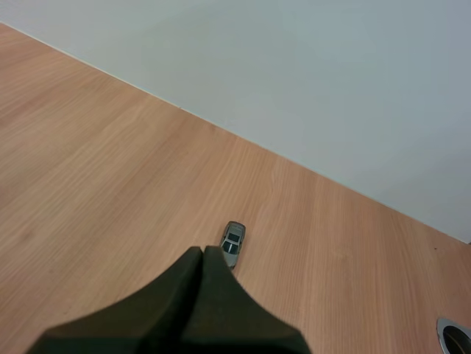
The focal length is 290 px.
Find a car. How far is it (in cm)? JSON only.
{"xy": [234, 232], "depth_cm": 35.8}
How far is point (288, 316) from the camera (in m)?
0.332
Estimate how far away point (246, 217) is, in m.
0.411
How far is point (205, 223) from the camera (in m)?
0.380
